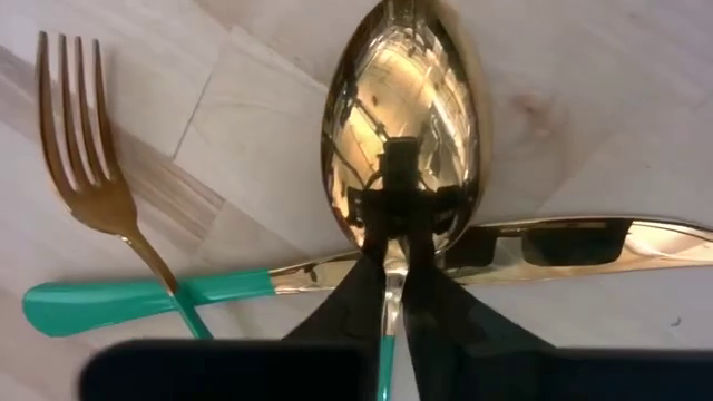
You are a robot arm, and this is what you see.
> I need the actual distance from the spot at pixel <299, 243> to the knife at <468, 251>, not the on-screen one.
[A] 51 mm
[B] 27 mm
A
> distance camera the knife at <468, 251>
[A] 490 mm
[B] 224 mm
[C] 102 mm
[D] 1074 mm
C
> If I'm looking through this camera, how far away is the spot at pixel <388, 16>?
[A] 169 mm
[B] 81 mm
B
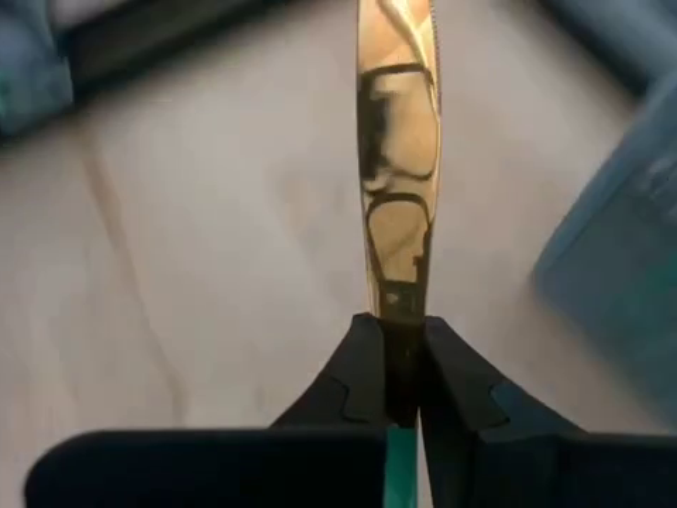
> I need the actual distance from the gold-bladed knife at <394, 141> to the spot at pixel <299, 23>, not the on-screen one.
[A] 96 mm
[B] 167 mm
[C] 291 mm
[D] 55 mm
C
> distance camera the gold-bladed knife at <394, 141>
[A] 35 mm
[B] 85 mm
[C] 54 mm
B
> If I'm looking through this camera, how far away is the spot at pixel <636, 291>?
[A] 40 mm
[B] 99 mm
[C] 63 mm
[D] 155 mm
D
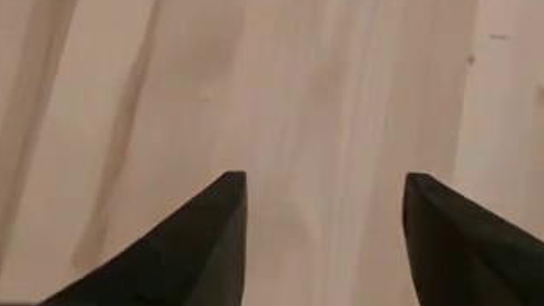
> I need the actual distance from the spot at pixel <464, 90> to the spot at pixel <541, 272>, not the on-screen one.
[A] 143 mm
[B] 281 mm
B
> distance camera the spot at pixel <300, 152>
[A] 156 mm
[B] 318 mm
[C] 648 mm
B
> If I'm looking through this camera, how far away is the spot at pixel <201, 174>?
[A] 627 mm
[B] 311 mm
[C] 154 mm
B
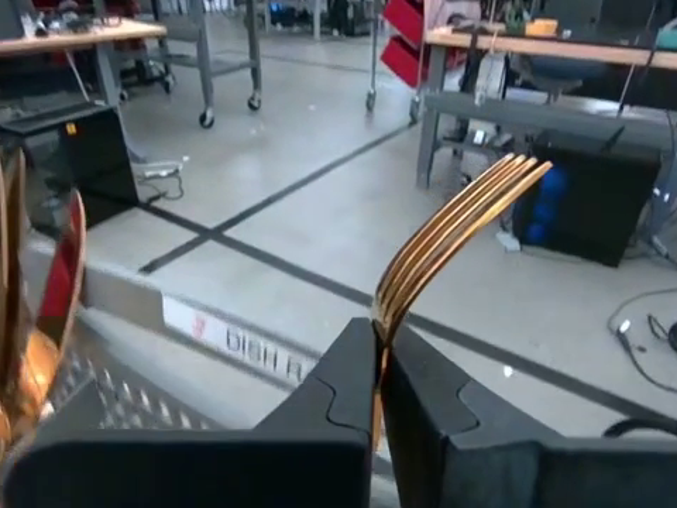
> I need the actual distance from the spot at pixel <240, 57> to the spot at pixel <405, 332>, not the on-screen one.
[A] 4269 mm
[B] 29609 mm
[C] 15525 mm
[D] 8141 mm
A
> distance camera the spot at pixel <545, 124>
[A] 4260 mm
[B] 1486 mm
[C] 2111 mm
[D] 2999 mm
C
> If I'm looking through this camera, how far away is the spot at pixel <608, 203>?
[A] 1919 mm
[B] 3137 mm
[C] 5128 mm
A
